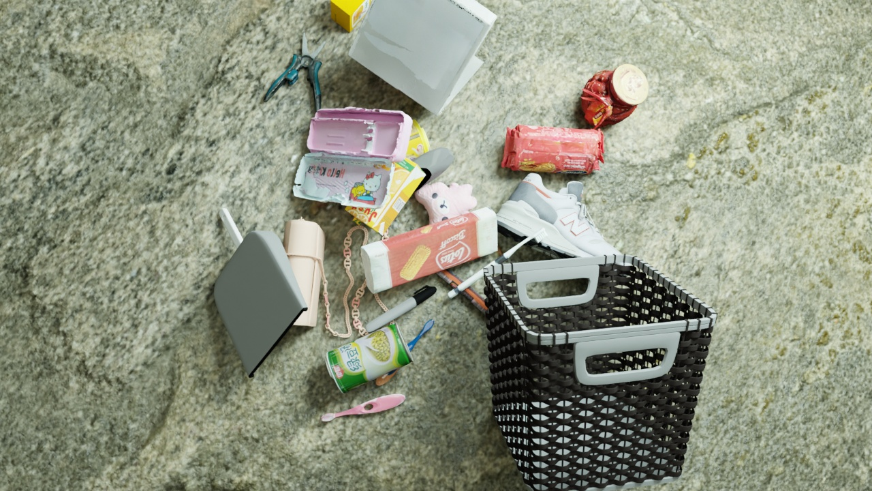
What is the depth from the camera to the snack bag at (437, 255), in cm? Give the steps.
Edge pixels: (364, 271), (497, 226)
Actual span across the view ≈ 21.8 cm
Span in the image = √((497 - 364)² + (271 - 226)²) = 140 px
Focal length ≈ 630 px
Depth = focal length · actual span / span in the image = 630 · 21.8 / 140 = 98.1 cm
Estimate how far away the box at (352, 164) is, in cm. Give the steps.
Edge pixels: (302, 158), (405, 157)
Actual span across the view ≈ 15.7 cm
Span in the image = √((405 - 302)² + (158 - 157)²) = 103 px
Depth = focal length · actual span / span in the image = 630 · 15.7 / 103 = 96.0 cm
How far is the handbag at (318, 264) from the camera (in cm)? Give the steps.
Edge pixels: (359, 223), (359, 335)
Actual span across the view ≈ 17.0 cm
Span in the image = 335 - 223 = 112 px
Depth = focal length · actual span / span in the image = 630 · 17.0 / 112 = 95.6 cm
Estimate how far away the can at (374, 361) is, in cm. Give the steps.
Edge pixels: (330, 376), (405, 342)
Actual span across the view ≈ 12.6 cm
Span in the image = √((405 - 330)² + (376 - 342)²) = 82 px
Depth = focal length · actual span / span in the image = 630 · 12.6 / 82 = 96.8 cm
